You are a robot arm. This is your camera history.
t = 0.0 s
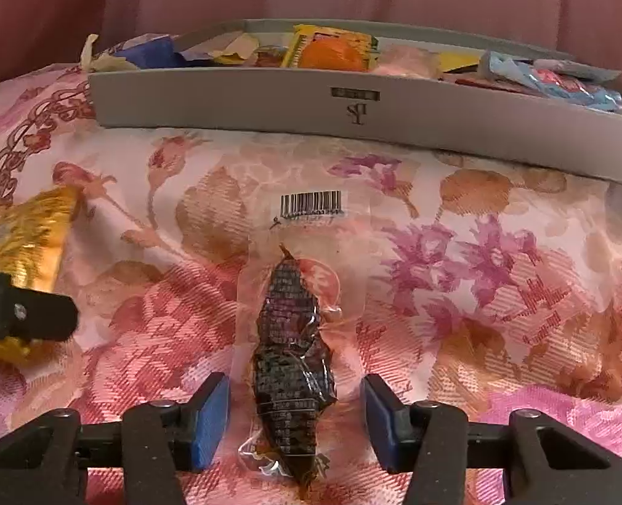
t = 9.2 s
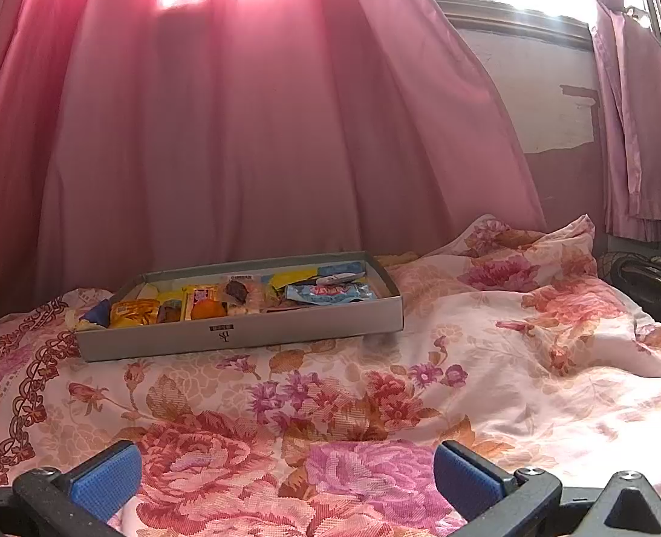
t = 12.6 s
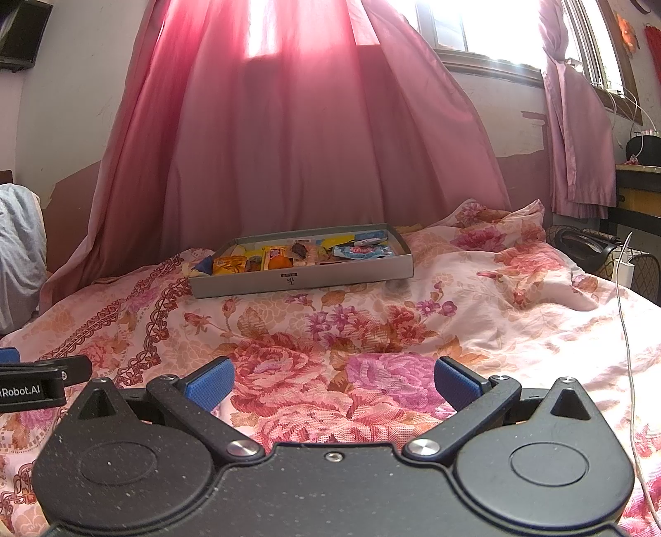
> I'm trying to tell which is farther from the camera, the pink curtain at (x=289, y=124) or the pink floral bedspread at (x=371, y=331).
The pink curtain.
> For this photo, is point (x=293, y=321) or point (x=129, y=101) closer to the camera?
point (x=293, y=321)
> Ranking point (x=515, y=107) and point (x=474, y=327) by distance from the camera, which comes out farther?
Point (x=515, y=107) sits farther back.
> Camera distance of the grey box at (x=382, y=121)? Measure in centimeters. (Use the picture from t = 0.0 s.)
Roughly 21.8 centimetres.
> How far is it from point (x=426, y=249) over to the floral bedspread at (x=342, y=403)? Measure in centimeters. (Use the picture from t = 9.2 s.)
46.9 centimetres or so.
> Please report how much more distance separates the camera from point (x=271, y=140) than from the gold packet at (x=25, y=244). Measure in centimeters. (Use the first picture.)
Roughly 4.6 centimetres.
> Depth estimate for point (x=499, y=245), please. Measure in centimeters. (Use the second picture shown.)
Depth: 61.3 centimetres.
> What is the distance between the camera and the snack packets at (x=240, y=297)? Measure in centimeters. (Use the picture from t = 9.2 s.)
It's about 47.6 centimetres away.
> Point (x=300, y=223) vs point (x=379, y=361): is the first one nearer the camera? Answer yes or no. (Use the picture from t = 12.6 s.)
No.
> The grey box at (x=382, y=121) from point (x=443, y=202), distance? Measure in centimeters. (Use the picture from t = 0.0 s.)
Straight line: 5.2 centimetres.
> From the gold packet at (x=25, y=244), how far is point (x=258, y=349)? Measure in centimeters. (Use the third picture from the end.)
~12.9 centimetres
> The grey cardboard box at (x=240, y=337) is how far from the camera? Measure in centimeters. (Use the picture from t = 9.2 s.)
The camera is 43.6 centimetres from the grey cardboard box at (x=240, y=337).
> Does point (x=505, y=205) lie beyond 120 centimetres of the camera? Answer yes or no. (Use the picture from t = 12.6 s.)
No.
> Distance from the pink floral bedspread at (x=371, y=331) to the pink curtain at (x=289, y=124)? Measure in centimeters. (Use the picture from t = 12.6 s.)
They're about 57.6 centimetres apart.
